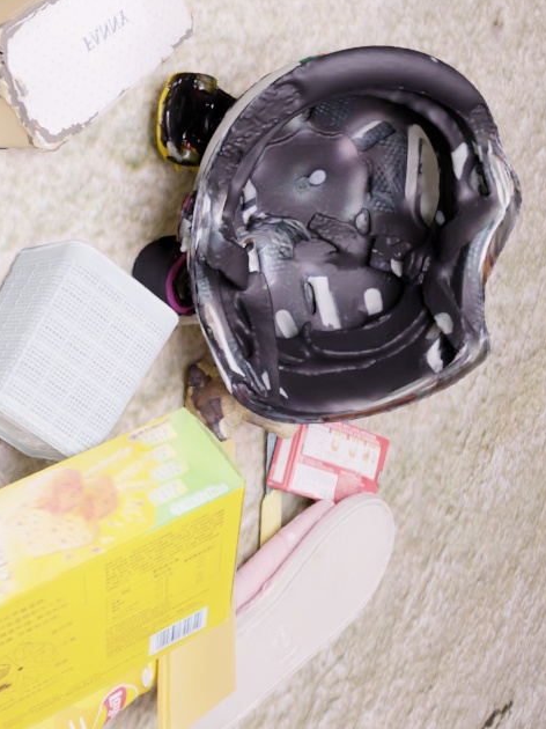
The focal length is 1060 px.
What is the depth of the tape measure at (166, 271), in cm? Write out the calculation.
Edge pixels: (176, 236), (176, 313)
Physical size ≈ 5.7 cm
Apparent size = 313 − 236 = 77 px
Distance = focal length × physical size ÷ apparent size = 1060 × 5.7 ÷ 77 = 78.5 cm
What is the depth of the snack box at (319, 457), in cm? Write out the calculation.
Edge pixels: (269, 457), (384, 464)
Physical size ≈ 10.7 cm
Apparent size = √((384 − 269)² + (464 − 457)²) = 115 px
Distance = focal length × physical size ÷ apparent size = 1060 × 10.7 ÷ 115 = 98.6 cm
